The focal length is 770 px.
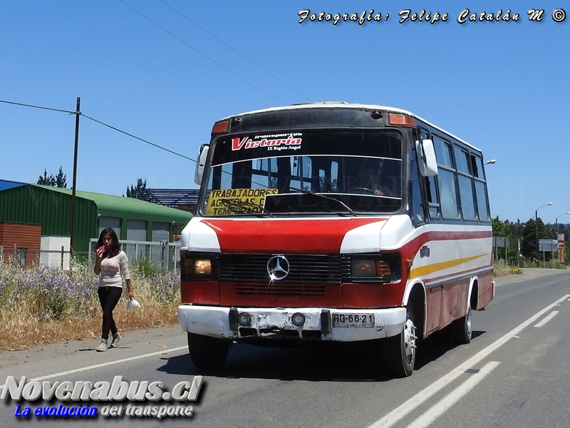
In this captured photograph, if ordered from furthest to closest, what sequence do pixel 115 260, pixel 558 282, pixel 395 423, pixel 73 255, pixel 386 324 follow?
pixel 558 282 → pixel 73 255 → pixel 115 260 → pixel 386 324 → pixel 395 423

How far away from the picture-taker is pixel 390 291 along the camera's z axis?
300 inches

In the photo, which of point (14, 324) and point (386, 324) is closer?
point (386, 324)

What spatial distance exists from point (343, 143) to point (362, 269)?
162cm

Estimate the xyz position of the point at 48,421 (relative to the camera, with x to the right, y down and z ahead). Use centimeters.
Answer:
(-187, 165, 612)

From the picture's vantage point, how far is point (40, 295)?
13180 mm

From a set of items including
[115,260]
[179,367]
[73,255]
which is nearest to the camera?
[179,367]

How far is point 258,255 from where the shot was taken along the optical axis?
7.85m

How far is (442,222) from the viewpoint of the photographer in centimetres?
955

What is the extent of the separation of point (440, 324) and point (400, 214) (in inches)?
87.6

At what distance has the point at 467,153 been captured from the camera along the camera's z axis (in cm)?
1202

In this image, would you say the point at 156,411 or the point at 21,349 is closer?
the point at 156,411

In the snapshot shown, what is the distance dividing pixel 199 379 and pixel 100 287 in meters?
3.22

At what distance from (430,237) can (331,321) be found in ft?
6.26

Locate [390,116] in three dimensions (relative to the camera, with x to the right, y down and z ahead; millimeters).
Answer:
(1152, -1066, 8469)

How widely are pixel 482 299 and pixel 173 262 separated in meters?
16.7

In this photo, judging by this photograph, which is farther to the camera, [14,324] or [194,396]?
[14,324]

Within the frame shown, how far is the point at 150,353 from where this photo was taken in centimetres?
1013

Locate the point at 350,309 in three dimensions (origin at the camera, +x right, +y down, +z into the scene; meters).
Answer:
(0.64, 0.94, 7.59)

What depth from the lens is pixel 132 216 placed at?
155 ft

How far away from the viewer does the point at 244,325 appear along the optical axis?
25.8ft

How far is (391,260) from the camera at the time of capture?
299 inches

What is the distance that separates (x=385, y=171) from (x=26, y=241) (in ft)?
131
